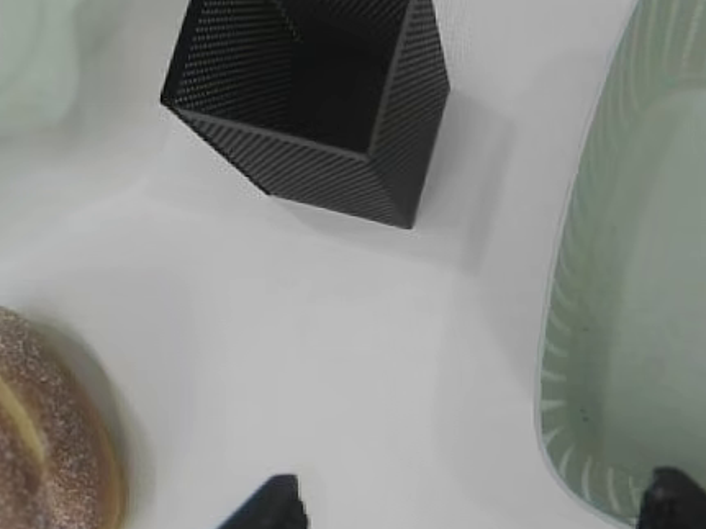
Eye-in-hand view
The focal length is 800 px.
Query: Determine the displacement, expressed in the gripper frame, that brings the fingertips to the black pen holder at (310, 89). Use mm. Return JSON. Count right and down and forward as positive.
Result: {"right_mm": -66, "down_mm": -19, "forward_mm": 284}
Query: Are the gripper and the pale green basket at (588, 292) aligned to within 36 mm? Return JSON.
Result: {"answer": false}
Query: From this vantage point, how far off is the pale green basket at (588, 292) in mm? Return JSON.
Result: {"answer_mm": 350}
